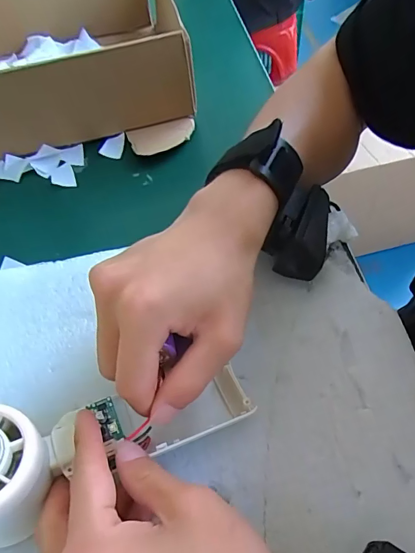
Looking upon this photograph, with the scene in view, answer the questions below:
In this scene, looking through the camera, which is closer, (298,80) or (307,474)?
(307,474)

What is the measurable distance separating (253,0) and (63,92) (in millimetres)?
977

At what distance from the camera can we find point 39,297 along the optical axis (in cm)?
29.8

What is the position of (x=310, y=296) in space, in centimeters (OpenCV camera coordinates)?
(7.3, 1.8, 28.2)

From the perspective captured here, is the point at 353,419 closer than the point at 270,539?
No

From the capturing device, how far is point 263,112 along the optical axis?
0.340 meters

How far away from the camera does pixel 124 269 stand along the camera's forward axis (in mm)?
196

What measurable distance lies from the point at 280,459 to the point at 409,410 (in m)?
0.082

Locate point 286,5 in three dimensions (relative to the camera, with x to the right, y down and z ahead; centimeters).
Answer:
(22.4, -71.3, 124.8)

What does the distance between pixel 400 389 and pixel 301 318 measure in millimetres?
77

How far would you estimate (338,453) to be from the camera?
0.690 feet

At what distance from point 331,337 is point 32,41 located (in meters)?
0.474

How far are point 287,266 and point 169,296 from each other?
12.2 centimetres

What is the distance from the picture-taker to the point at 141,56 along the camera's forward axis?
1.246 feet

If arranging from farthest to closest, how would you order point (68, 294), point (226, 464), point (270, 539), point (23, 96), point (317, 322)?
point (23, 96) → point (68, 294) → point (317, 322) → point (226, 464) → point (270, 539)

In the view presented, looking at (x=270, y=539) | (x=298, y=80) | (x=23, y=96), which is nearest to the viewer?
(x=270, y=539)

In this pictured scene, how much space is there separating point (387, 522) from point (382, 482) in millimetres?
20

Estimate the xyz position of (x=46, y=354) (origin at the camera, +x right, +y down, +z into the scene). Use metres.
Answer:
(-0.106, 0.056, 0.270)

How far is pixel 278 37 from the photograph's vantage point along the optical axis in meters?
1.332

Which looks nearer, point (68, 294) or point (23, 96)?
point (68, 294)

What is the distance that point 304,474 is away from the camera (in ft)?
0.673

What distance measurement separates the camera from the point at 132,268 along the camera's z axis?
19.5 cm

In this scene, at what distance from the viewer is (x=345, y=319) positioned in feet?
0.874
